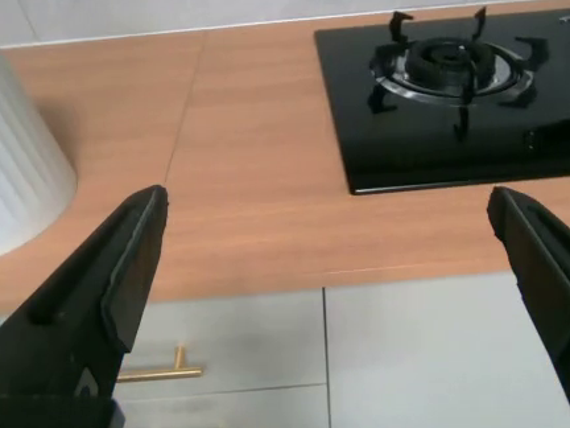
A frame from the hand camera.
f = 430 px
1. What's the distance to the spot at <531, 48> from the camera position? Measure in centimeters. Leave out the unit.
63.2
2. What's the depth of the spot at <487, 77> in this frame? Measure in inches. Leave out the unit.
22.2
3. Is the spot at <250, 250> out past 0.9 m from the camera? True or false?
False
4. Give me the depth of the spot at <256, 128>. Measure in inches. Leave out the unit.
20.8
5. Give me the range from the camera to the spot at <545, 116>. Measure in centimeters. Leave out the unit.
50.5
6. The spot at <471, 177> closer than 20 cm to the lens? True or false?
False
